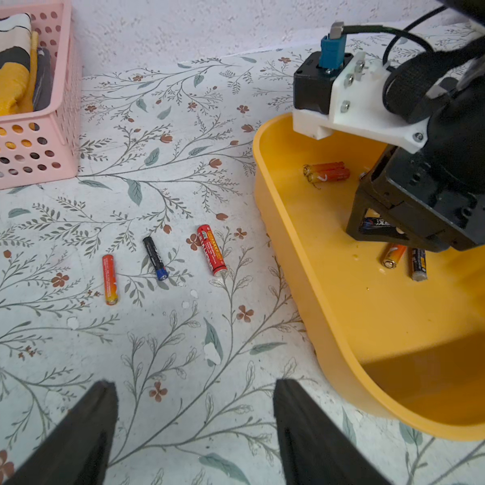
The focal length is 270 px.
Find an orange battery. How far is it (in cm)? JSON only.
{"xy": [108, 268], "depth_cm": 24.0}
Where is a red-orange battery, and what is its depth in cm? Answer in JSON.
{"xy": [211, 248], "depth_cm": 24.8}
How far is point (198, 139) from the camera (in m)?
0.342
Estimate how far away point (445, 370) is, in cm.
19.9
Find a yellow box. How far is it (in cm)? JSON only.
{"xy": [472, 352], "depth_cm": 20.5}
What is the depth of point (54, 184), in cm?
30.6
